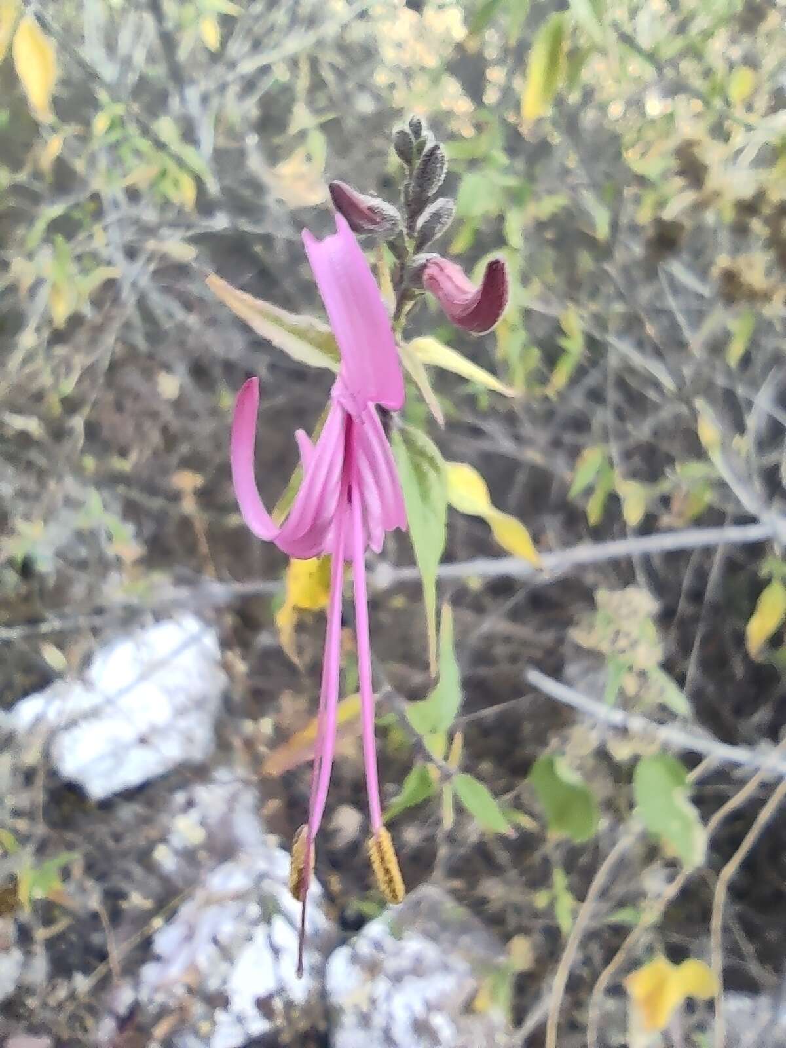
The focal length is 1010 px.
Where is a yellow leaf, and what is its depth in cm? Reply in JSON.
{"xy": [456, 364], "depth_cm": 10.5}
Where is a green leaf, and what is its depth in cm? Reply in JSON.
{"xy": [424, 513], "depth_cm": 9.6}
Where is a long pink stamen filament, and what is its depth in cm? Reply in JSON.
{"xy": [327, 714], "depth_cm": 9.6}
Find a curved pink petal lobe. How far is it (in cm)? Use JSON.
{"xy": [357, 319], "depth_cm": 7.8}
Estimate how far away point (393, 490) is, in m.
0.096
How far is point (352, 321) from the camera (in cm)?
7.8
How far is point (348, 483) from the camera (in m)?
0.097
